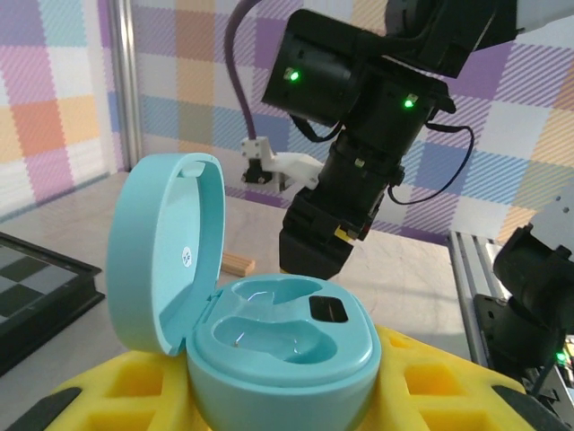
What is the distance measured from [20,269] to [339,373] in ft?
1.52

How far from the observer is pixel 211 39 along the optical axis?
0.70 m

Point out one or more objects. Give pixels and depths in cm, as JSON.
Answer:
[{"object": "teal case", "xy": [282, 351], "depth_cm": 7.1}]

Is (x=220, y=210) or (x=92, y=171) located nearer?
(x=220, y=210)

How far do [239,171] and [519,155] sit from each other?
545 mm

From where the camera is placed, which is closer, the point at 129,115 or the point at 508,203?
the point at 508,203

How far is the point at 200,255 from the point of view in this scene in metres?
0.10

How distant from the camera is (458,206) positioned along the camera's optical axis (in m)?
0.68

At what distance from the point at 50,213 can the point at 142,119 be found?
12.50 inches

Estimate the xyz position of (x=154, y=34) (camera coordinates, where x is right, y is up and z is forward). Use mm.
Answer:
(-265, 380, 729)

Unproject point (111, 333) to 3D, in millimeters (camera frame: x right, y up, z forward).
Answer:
(-187, -129, 385)

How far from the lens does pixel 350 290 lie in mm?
496

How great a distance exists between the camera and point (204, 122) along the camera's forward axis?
0.78 m

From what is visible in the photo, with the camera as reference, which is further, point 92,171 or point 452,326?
point 92,171

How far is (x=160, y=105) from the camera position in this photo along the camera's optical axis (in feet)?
2.60

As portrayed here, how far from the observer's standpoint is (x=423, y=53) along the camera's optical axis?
8.73 inches

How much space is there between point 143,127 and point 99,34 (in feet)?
0.67

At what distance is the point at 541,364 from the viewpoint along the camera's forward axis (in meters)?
0.38
